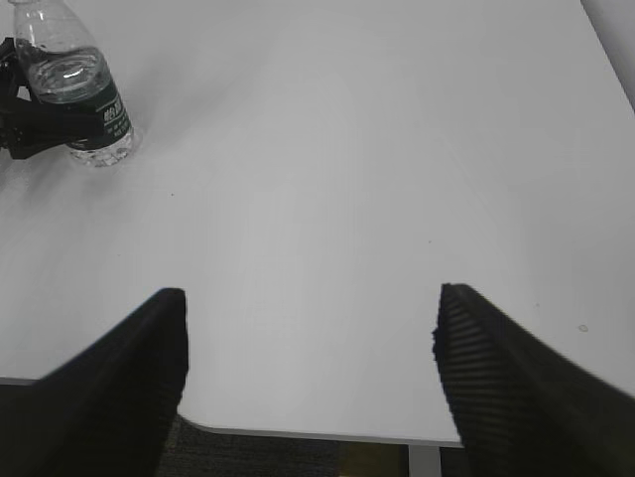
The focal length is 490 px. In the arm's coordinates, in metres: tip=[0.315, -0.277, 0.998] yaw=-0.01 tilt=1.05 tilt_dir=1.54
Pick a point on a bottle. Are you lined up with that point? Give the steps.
Bottle: pixel (61, 59)
Going straight down, the gripper lands at: (297, 475)
Gap right in the picture ≈ -0.183 m
Gap up in the picture ≈ 0.267 m
Picture right, in the arm's axes = (cos(yaw), sin(yaw)) = (cos(-0.01), sin(-0.01)) = (1.000, -0.010)
Picture up, in the arm's axes = (-sin(yaw), cos(yaw)) = (0.010, 1.000)
Move = gap right × picture right + gap up × picture up = -0.183 × (1.000, -0.010) + 0.267 × (0.010, 1.000) = (-0.180, 0.269) m
New position = tip + move = (0.315, -0.277) + (-0.180, 0.269) = (0.135, -0.008) m
Length of the move = √((-0.180)² + 0.269²) = 0.324 m
Lined up (within 0.02 m)? 0.324 ≥ 0.02, so no
